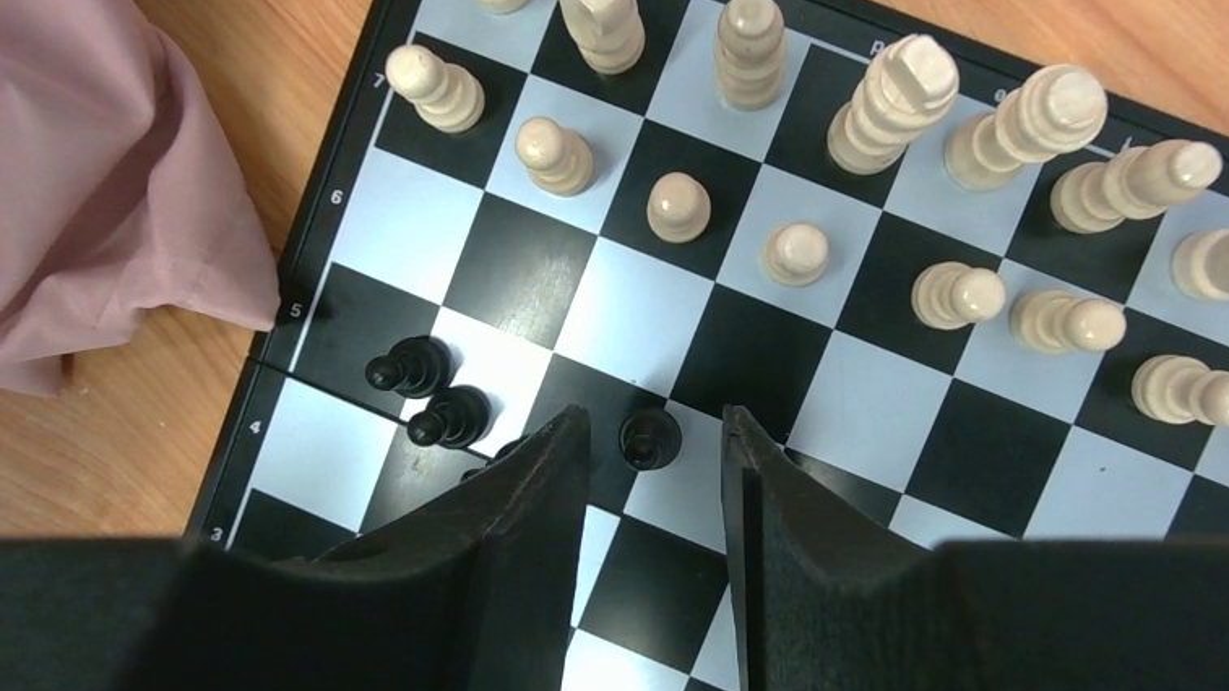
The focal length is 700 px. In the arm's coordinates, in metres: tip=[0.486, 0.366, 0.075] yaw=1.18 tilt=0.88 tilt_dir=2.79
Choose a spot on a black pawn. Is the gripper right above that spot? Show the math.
Black pawn: pixel (651, 438)
Where the gripper would land: (662, 411)
Gap right in the picture: about -0.003 m
Gap up in the picture: about -0.007 m
Picture right, in the arm's axes = (cos(yaw), sin(yaw)) = (cos(1.18), sin(1.18)) = (0.381, 0.925)
Picture up, in the arm's axes = (-sin(yaw), cos(yaw)) = (-0.925, 0.381)
Move = gap right * picture right + gap up * picture up = -0.003 * (0.381, 0.925) + (-0.007) * (-0.925, 0.381) = (0.005, -0.005) m
Goal = tip + move = (0.486, 0.366) + (0.005, -0.005) = (0.491, 0.361) m
Length of the move = sqrt(0.005^2 + (-0.005)^2) = 0.007 m
Lined up (within 0.02 m)? 0.007 < 0.02, so yes
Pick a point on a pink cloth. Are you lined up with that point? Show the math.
Pink cloth: pixel (112, 171)
Where the gripper would land: (662, 411)
Gap right in the picture: about -0.137 m
Gap up in the picture: about 0.058 m
Picture right, in the arm's axes = (cos(yaw), sin(yaw)) = (cos(1.18), sin(1.18)) = (0.381, 0.925)
Picture up, in the arm's axes = (-sin(yaw), cos(yaw)) = (-0.925, 0.381)
Move = gap right * picture right + gap up * picture up = -0.137 * (0.381, 0.925) + 0.058 * (-0.925, 0.381) = (-0.106, -0.105) m
Goal = tip + move = (0.486, 0.366) + (-0.106, -0.105) = (0.380, 0.261) m
Length of the move = sqrt((-0.106)^2 + (-0.105)^2) = 0.149 m
Lined up (within 0.02 m)? 0.149 >= 0.02, so no
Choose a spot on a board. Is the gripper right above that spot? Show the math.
Board: pixel (978, 438)
Where the gripper would land: (662, 411)
Gap right in the picture: about 0.078 m
Gap up in the picture: about -0.007 m
Picture right, in the arm's axes = (cos(yaw), sin(yaw)) = (cos(1.18), sin(1.18)) = (0.381, 0.925)
Picture up, in the arm's axes = (-sin(yaw), cos(yaw)) = (-0.925, 0.381)
Move = gap right * picture right + gap up * picture up = 0.078 * (0.381, 0.925) + (-0.007) * (-0.925, 0.381) = (0.036, 0.069) m
Goal = tip + move = (0.486, 0.366) + (0.036, 0.069) = (0.522, 0.435) m
Length of the move = sqrt(0.036^2 + 0.069^2) = 0.078 m
Lined up (within 0.02 m)? 0.078 >= 0.02, so no
